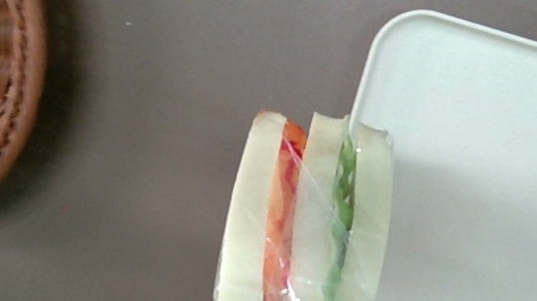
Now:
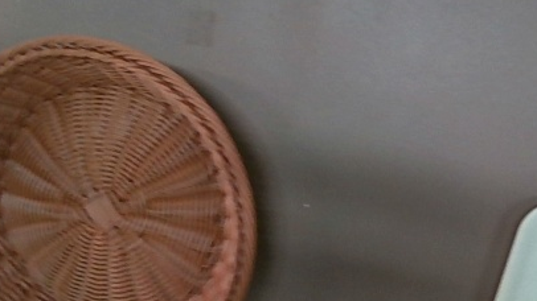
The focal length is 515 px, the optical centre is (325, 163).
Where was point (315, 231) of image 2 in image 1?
[139, 57]
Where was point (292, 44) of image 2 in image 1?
out of view
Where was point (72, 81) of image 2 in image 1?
out of view
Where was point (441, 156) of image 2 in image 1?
out of view
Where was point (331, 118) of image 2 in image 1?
out of view
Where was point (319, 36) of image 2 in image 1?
out of view
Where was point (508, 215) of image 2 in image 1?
[364, 35]
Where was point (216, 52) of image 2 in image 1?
out of view
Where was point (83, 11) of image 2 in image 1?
out of view
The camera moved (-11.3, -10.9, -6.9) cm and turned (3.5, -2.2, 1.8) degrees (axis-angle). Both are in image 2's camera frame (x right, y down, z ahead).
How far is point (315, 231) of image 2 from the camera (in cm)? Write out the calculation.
Same point in image 1: (139, 57)
Lens distortion: small
Corrected for the turn = (139, 57) rotated by (-3.5, 2.2, -1.8) degrees = (160, 96)
Parallax in x = 160 − 315 = -155 px
Pixels from centre = 160 − 325 = -165 px
Depth = (focal length × move right − pixels from centre × move ahead) ÷ parallax = (515 × (-11.3) − (-165) × (-6.9)) ÷ (-155) = (-5819.5 − 1138.5) ÷ (-155) = -6958 ÷ (-155) = 44.9 cm
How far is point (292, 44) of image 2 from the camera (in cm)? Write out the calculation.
Same point in image 1: out of view, so can't triangulate
Estimated depth ≈ 42.7 cm
